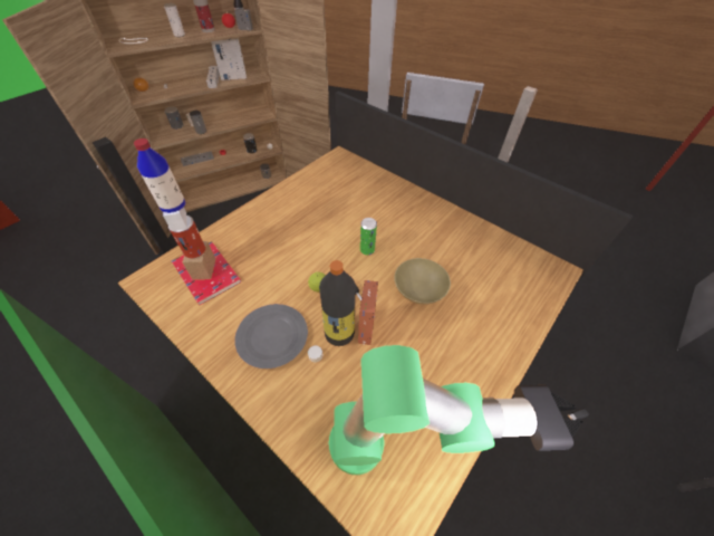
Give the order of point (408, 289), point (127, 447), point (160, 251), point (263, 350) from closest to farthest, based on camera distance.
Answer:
point (127, 447) → point (263, 350) → point (408, 289) → point (160, 251)

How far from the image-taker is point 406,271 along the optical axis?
1.143m

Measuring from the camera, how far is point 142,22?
1810 mm

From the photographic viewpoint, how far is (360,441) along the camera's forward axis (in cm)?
67.2

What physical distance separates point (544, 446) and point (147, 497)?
0.746 meters

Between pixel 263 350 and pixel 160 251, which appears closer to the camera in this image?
pixel 263 350

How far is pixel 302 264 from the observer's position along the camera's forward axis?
1186 millimetres

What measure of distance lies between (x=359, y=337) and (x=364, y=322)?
89 mm

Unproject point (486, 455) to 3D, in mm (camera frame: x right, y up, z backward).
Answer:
(563, -810, -1518)

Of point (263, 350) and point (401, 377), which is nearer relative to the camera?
point (401, 377)

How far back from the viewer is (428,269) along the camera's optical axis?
45.08 inches

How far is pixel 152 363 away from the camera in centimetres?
175.1

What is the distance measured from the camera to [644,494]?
1.438m

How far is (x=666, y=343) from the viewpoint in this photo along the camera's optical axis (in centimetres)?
187.1

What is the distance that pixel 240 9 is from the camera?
1.832 m

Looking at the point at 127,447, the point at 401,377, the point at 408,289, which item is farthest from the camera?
the point at 408,289

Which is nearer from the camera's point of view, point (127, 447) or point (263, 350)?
point (127, 447)

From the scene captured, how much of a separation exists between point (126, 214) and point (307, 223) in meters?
1.801

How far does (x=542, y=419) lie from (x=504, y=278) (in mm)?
559

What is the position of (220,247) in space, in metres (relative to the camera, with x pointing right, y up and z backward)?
(-0.479, 0.072, -1.227)

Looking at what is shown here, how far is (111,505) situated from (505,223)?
1876 mm

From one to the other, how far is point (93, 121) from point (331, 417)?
173.4 centimetres

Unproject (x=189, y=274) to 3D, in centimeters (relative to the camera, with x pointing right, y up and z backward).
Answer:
(-54.1, -2.0, -112.9)
